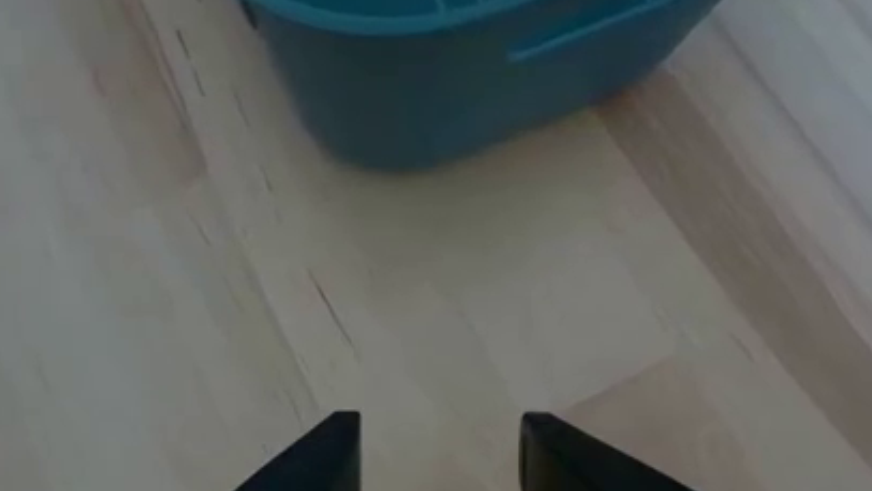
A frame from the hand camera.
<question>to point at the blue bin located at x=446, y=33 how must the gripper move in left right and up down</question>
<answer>0.1 in to the right and 2.3 in up</answer>
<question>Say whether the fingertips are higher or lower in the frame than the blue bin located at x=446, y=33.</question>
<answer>Lower</answer>
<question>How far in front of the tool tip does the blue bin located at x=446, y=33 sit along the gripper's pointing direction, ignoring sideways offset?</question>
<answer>Roughly 1.5 in</answer>
